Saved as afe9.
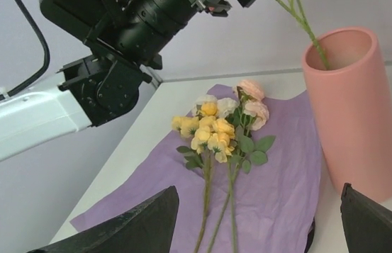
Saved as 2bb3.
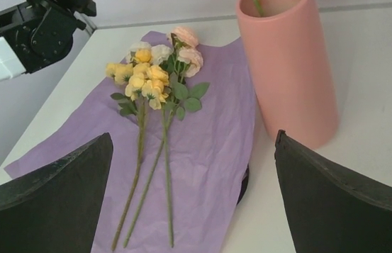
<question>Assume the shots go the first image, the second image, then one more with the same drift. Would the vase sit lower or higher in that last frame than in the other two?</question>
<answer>Higher</answer>
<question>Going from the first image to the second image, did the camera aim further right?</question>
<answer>Yes</answer>
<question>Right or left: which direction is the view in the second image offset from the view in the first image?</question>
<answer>Right</answer>
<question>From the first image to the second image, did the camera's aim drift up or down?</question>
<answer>Down</answer>
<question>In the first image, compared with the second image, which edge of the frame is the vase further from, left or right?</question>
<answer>Left</answer>
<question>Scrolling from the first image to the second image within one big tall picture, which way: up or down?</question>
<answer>Down</answer>
